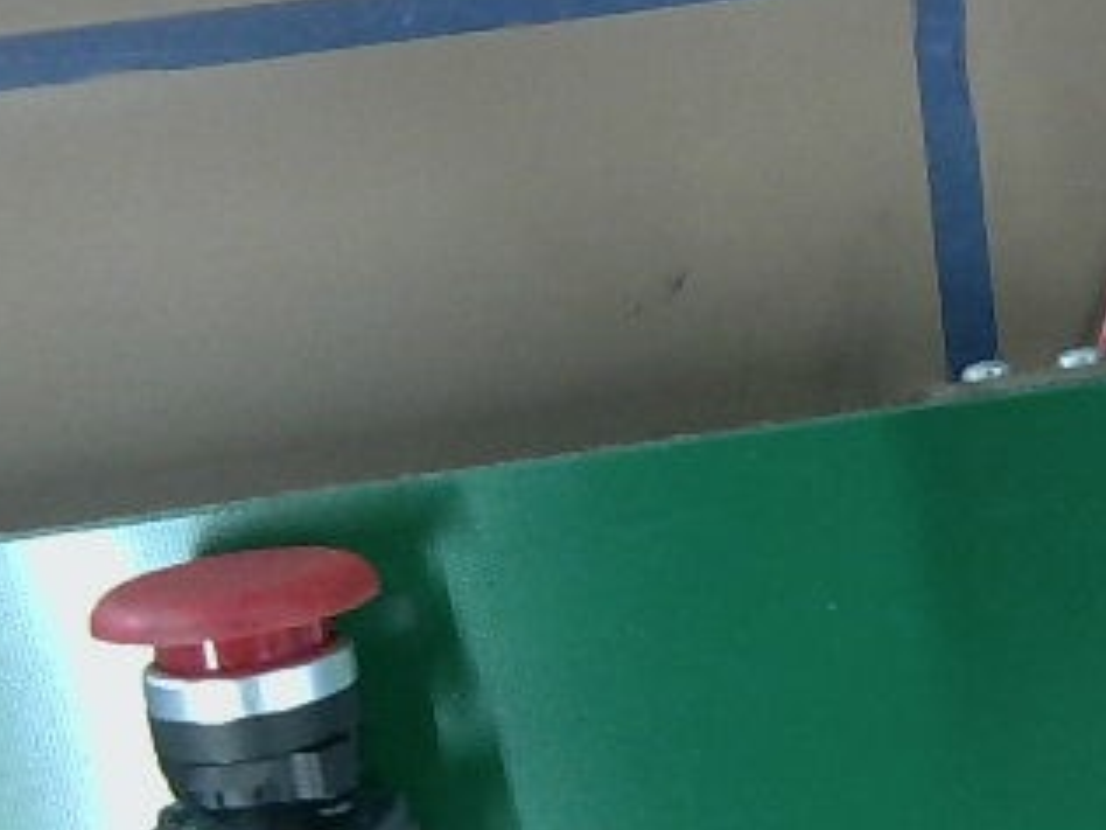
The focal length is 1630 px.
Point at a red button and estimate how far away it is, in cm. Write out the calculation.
Location: (243, 611)
Edge pixels: (92, 631), (377, 596)
Size in pixels = √((377 − 92)² + (631 − 596)²) = 287 px
Real size ≈ 4.0 cm
Depth = focal length × real size / size in pixels = 1630 × 4.0 / 287 = 22.7 cm
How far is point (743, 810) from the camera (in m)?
0.255
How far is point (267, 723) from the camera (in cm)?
23.5
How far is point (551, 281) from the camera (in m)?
0.315
